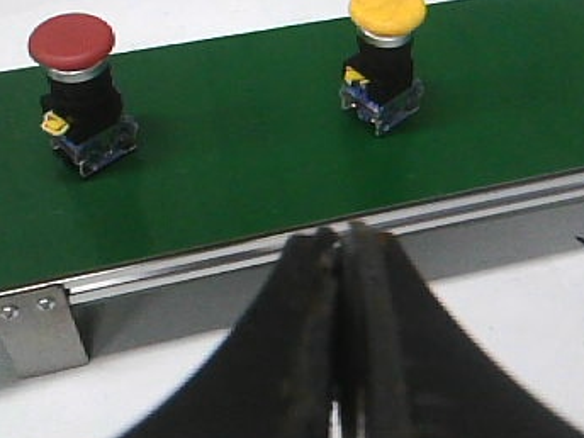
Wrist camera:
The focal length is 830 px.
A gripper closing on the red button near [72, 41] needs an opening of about 4cm.
